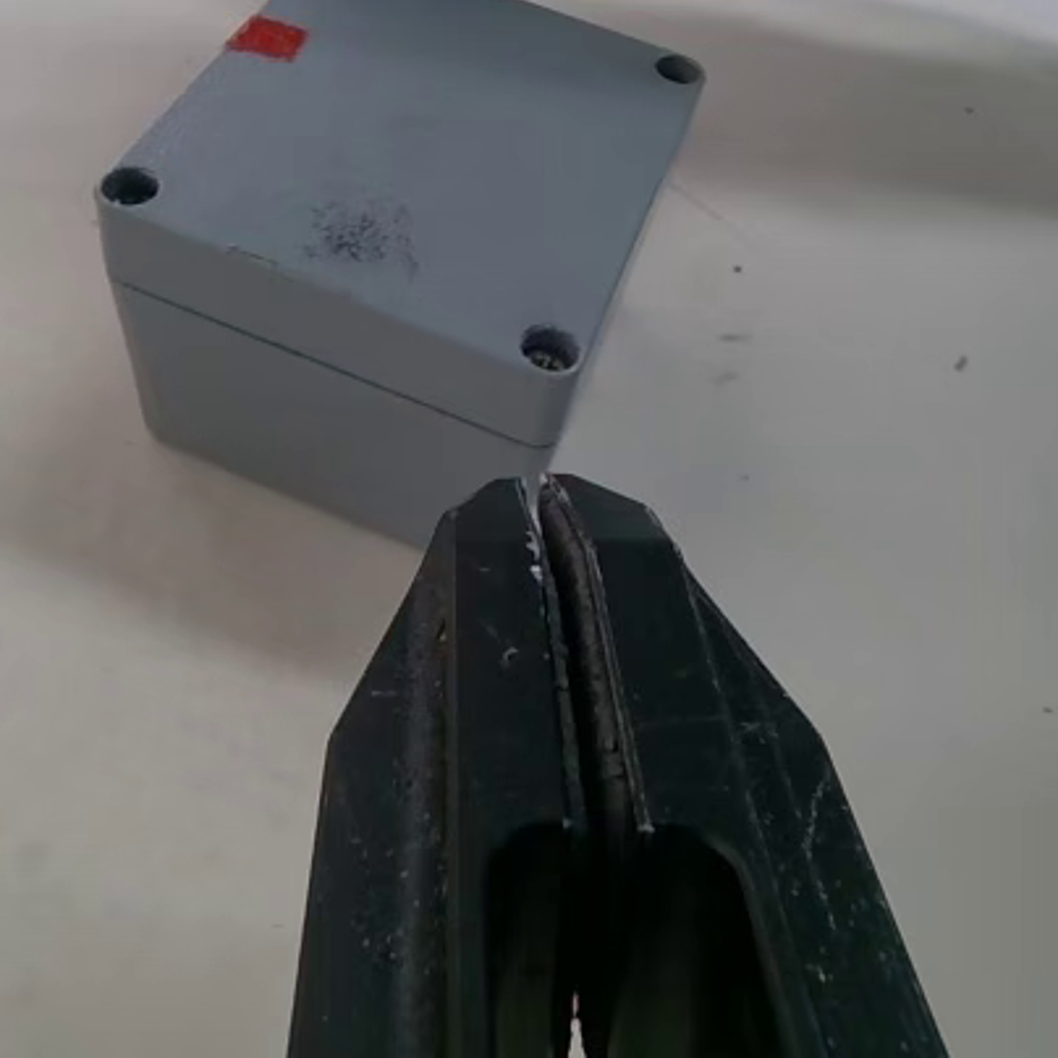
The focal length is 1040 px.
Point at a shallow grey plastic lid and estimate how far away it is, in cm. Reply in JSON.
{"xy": [415, 166], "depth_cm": 15.1}
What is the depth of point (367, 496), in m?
0.170
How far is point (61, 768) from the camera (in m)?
0.155
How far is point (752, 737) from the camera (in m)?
0.064
